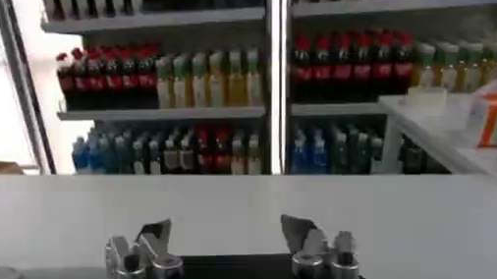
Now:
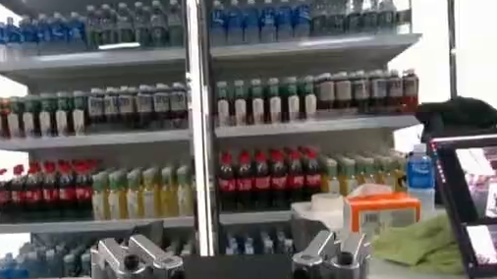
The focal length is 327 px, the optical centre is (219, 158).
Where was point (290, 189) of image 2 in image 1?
[374, 79]
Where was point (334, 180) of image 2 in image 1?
[427, 70]
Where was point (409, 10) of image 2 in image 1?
out of view
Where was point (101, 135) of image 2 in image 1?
[163, 14]
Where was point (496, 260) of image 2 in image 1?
out of view
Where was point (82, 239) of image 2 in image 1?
[149, 126]
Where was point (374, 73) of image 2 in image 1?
out of view
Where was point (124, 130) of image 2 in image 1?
[187, 8]
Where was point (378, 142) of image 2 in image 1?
[487, 23]
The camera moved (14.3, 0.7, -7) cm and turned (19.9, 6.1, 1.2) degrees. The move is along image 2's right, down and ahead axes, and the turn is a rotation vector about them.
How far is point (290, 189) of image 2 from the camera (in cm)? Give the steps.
Match in image 1: (374, 79)
Lens distortion: small
Corrected for the turn = (374, 79) rotated by (-19.9, -6.1, -1.2) degrees = (330, 193)
Disparity in x = 330 − 290 = 40 px
Pixels from centre = 330 − 219 = 111 px
Depth = (focal length × move right − pixels from centre × move ahead) / disparity = (327 × 14.3 − 111 × (-7)) / 40 = (4676.1 − (-777)) / 40 = 5453.1 / 40 = 136.3 cm
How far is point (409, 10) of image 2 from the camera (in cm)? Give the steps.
Match in image 1: out of view, so can't triangulate
Depth ≈ 137.8 cm
